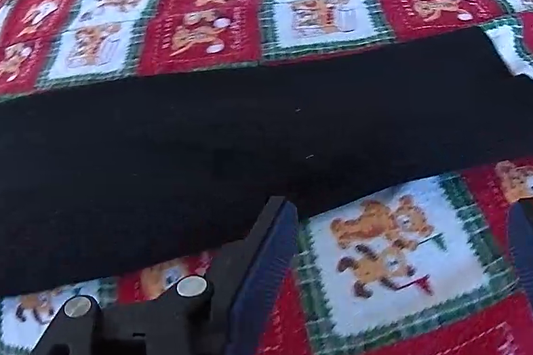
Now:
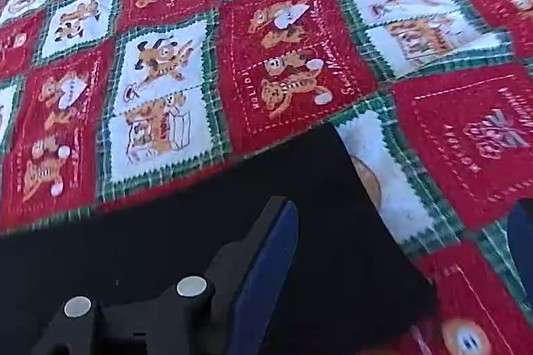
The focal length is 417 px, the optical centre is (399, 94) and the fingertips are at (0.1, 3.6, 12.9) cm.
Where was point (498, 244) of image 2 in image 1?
out of view
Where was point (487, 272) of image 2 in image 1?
out of view
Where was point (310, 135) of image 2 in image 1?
[462, 35]
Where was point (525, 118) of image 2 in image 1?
out of view
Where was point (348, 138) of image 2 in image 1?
[493, 38]
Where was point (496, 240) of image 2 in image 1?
out of view
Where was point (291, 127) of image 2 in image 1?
[443, 29]
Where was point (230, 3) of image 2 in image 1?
out of view
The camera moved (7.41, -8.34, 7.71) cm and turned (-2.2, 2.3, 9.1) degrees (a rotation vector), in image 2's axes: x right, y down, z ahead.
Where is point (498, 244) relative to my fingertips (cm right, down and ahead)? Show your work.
Match in image 1: out of view, so can't triangulate
Depth by eye ≈ 17.9 cm
Right of the camera ≈ 4.5 cm
Down from the camera ≈ 6.9 cm
From the fingertips = (right, down, depth) - fingertips = (4.5, 6.9, 17.9) - (0.1, 3.6, 12.9) = (4.4, 3.3, 5.0) cm
Between the fingers? no
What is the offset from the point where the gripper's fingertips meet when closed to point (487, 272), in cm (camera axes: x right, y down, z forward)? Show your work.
Match in image 1: out of view, so can't triangulate
Depth by eye ≈ 16.9 cm
Right of the camera ≈ 3.9 cm
Down from the camera ≈ 7.8 cm
From the fingertips = (right, down, depth) - fingertips = (3.9, 7.8, 16.9) - (0.1, 3.6, 12.9) = (3.8, 4.2, 4.0) cm
Between the fingers? no
